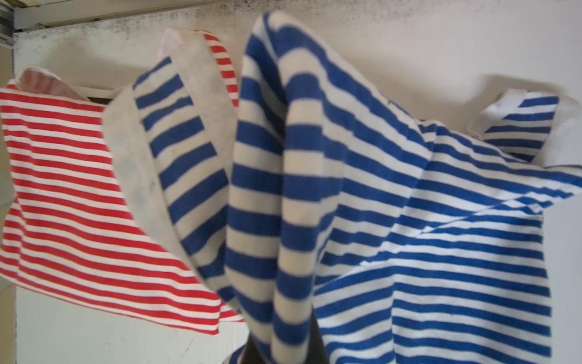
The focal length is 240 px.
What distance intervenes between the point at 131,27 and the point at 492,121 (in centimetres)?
30.8

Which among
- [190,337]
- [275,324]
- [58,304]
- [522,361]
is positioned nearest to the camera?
[275,324]

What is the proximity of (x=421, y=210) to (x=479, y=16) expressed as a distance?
14.3 centimetres

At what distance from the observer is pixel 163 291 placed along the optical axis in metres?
0.183

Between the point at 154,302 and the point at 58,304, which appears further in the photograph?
the point at 58,304

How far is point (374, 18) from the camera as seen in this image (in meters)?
0.180

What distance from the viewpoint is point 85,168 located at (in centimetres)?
18.2

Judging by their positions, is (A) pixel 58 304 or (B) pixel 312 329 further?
(A) pixel 58 304

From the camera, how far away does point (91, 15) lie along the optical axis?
0.792ft

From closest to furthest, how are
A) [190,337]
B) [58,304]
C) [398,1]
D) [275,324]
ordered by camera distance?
[275,324] < [398,1] < [190,337] < [58,304]

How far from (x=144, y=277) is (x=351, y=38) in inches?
9.29

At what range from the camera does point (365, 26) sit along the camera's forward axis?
182 millimetres

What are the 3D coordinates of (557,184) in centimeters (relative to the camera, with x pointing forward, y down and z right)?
(13.5, 0.1, 14.6)

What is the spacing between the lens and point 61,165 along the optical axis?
0.185 meters

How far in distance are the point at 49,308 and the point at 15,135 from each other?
17.2cm

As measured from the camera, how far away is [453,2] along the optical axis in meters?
0.171

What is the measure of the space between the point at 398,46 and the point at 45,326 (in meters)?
0.420

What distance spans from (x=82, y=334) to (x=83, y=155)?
180 millimetres

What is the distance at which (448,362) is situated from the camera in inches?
5.86

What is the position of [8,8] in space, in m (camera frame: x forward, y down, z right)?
(0.257, -0.187, -0.325)

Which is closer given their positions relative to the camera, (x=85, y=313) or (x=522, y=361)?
(x=522, y=361)

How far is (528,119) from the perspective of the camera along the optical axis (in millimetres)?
161

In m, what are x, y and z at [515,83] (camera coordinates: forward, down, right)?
(0.166, -0.064, 0.154)
